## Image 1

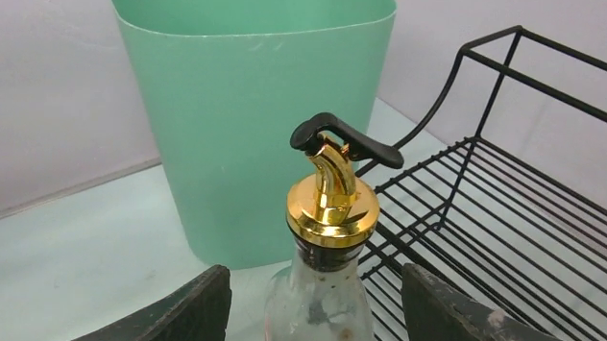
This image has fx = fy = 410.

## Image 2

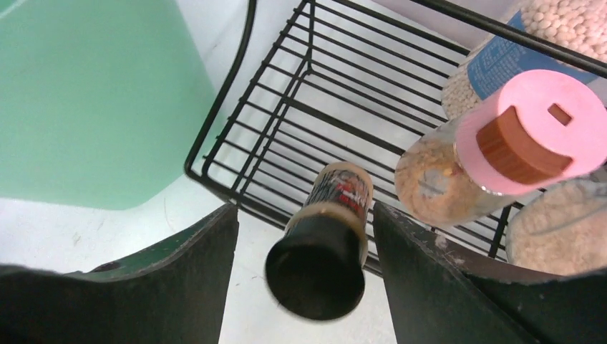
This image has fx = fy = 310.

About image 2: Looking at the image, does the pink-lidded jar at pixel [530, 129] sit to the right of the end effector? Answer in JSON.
{"estimate": true}

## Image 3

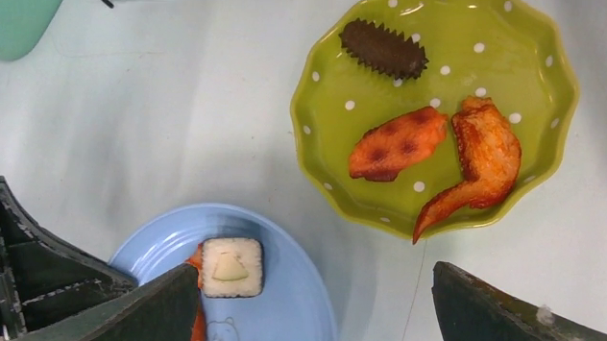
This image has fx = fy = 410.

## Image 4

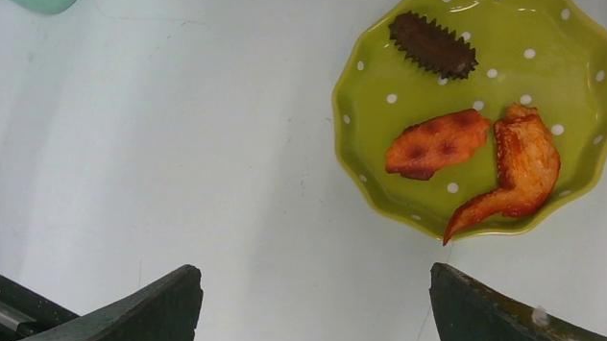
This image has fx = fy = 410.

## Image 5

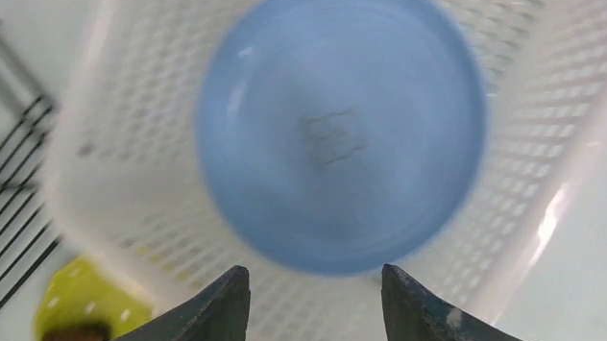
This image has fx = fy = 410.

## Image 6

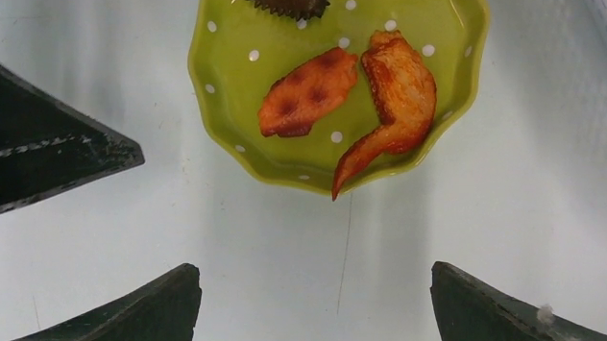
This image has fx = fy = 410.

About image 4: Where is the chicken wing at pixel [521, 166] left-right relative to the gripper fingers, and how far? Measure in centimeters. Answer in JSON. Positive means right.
{"right_cm": 13.4}

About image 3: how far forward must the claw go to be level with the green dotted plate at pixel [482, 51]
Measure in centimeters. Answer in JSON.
{"estimate_cm": 20.3}

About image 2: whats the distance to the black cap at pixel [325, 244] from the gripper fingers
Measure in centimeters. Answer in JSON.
{"estimate_cm": 3.6}

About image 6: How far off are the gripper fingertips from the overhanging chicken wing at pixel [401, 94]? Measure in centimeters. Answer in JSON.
{"estimate_cm": 14.5}

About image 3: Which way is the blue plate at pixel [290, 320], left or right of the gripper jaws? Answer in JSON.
{"estimate": "left"}

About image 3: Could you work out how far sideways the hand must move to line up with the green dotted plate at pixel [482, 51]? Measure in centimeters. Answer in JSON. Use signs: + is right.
{"right_cm": 12.0}

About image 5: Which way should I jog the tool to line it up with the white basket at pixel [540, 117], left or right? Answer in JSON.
{"estimate": "right"}

